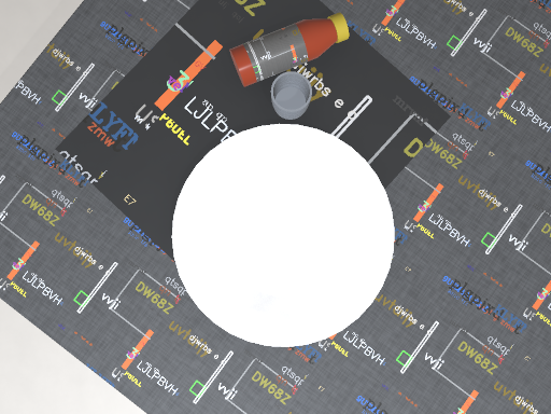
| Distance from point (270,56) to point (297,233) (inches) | 7.6 |
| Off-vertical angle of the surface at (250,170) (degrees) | 72 |
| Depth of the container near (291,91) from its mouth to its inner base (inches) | 1.5 |
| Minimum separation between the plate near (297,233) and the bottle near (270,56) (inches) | 1.9 |
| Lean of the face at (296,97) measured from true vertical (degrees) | 89 |
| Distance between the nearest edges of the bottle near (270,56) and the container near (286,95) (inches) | 0.4 |
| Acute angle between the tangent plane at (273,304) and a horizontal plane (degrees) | 18 |
